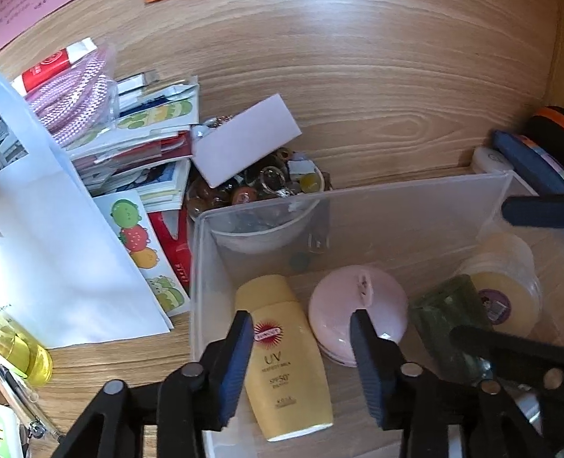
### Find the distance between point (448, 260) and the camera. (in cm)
~21 centimeters

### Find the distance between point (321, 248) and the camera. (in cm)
~20 centimeters

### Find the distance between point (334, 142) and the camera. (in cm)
~26 centimeters

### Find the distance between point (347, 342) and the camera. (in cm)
~14 centimeters

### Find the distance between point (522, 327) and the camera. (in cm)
~11 centimeters

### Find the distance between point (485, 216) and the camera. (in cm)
~21 centimeters

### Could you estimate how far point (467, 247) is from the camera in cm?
~21 centimeters

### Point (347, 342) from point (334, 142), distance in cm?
~20 centimeters

